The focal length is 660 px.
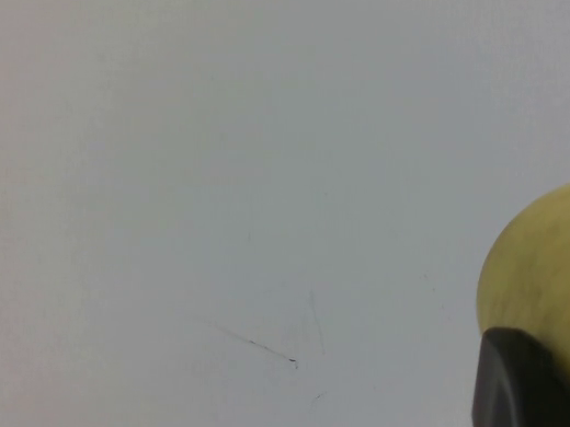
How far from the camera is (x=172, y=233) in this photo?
0.378 meters

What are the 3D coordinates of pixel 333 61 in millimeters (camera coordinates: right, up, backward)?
(29, 89, -390)

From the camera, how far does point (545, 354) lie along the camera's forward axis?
0.099m

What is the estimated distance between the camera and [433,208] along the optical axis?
16.09 inches

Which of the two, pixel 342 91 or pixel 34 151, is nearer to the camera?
pixel 34 151

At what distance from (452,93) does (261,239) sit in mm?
146

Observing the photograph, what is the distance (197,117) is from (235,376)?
152 mm

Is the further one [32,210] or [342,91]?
[342,91]

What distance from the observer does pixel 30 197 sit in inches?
14.24

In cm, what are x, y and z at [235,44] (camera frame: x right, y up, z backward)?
(-2.8, 9.6, -37.7)

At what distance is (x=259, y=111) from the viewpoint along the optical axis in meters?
0.383

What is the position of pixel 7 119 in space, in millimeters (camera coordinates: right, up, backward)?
(-147, 50, -356)

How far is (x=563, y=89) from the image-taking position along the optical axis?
0.417 metres

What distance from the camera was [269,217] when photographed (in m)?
0.388

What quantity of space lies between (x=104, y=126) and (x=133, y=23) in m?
0.058

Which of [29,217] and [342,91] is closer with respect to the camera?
[29,217]

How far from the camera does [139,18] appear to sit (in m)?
0.365

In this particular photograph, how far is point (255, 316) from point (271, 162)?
92 millimetres

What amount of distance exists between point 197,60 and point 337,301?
0.536ft

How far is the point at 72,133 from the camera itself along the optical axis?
1.192ft

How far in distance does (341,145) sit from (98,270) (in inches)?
6.19
